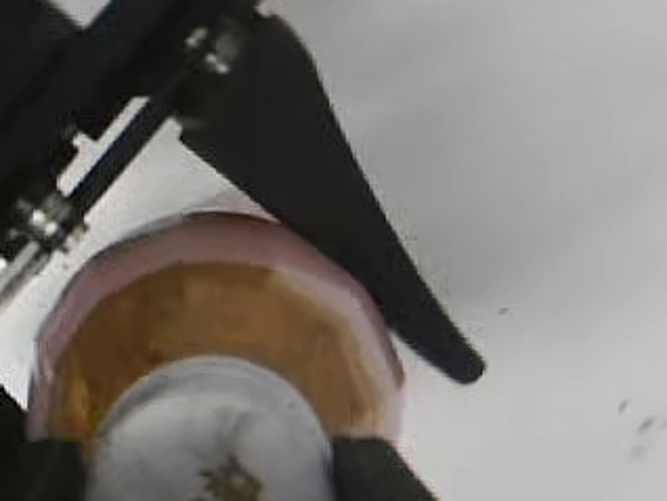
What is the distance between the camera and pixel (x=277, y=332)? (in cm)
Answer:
14.1
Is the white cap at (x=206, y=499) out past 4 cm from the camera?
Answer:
yep
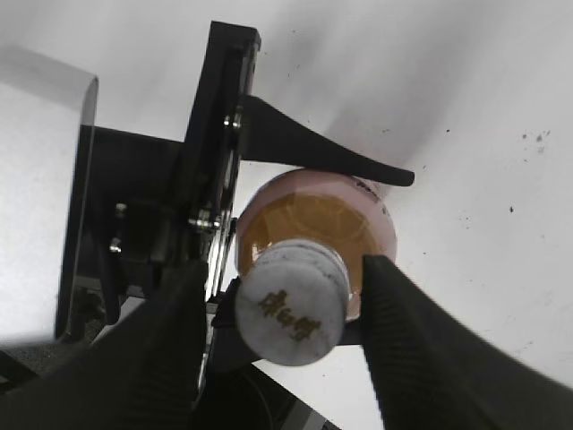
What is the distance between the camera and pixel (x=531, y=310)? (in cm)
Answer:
31.0
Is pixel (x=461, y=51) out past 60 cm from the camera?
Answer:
nope
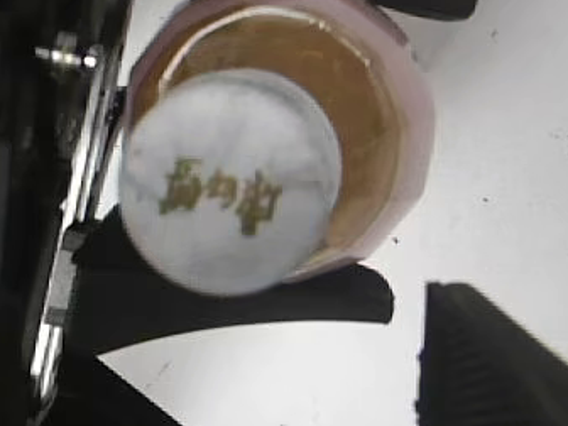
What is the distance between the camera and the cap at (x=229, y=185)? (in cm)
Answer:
10.2
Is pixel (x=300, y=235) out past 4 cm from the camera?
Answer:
yep
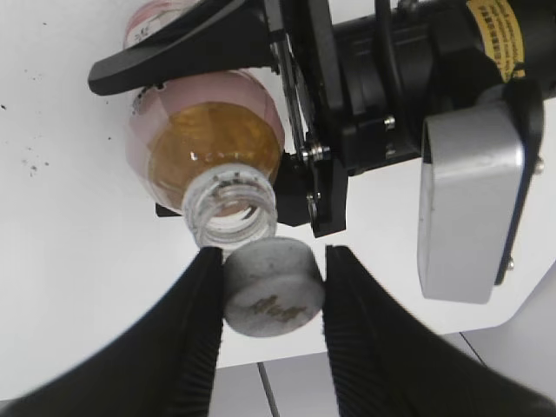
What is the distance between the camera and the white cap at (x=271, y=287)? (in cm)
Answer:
10.5
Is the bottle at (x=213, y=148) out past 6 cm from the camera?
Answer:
yep
